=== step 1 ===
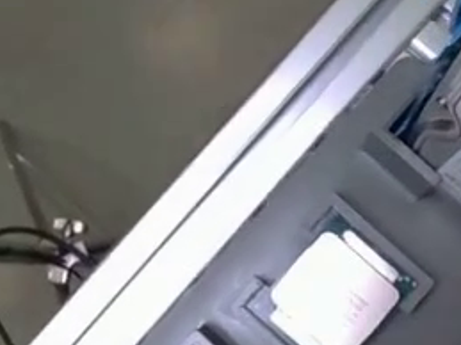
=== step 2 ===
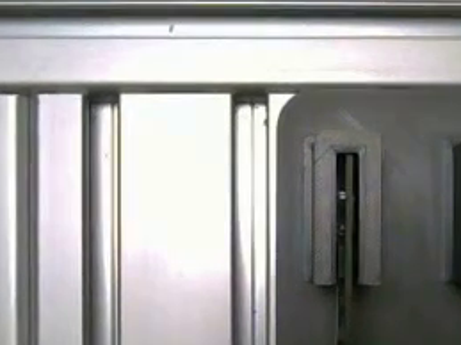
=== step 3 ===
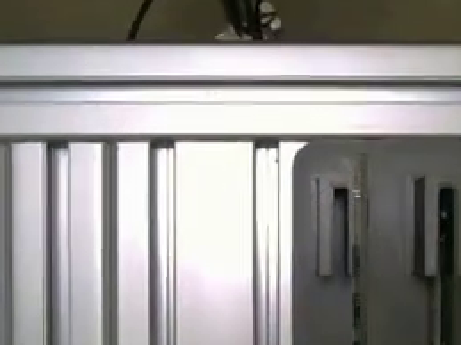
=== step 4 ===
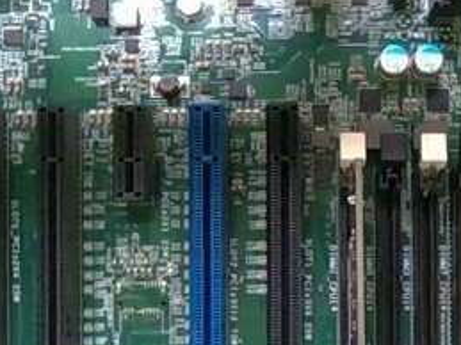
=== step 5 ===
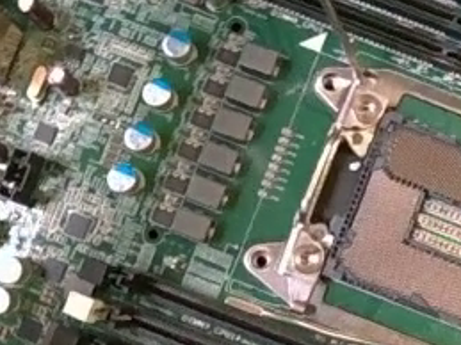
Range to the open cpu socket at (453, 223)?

0.201 m

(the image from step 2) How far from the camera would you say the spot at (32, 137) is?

0.201 m

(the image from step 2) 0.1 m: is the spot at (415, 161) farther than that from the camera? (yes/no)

yes

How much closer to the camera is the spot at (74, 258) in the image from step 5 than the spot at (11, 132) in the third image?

0.069 m

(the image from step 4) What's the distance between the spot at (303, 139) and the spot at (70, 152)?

0.064 m

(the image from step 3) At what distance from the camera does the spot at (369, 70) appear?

0.270 m

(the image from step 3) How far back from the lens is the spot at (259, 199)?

0.271 m

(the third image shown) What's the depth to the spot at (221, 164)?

0.274 m

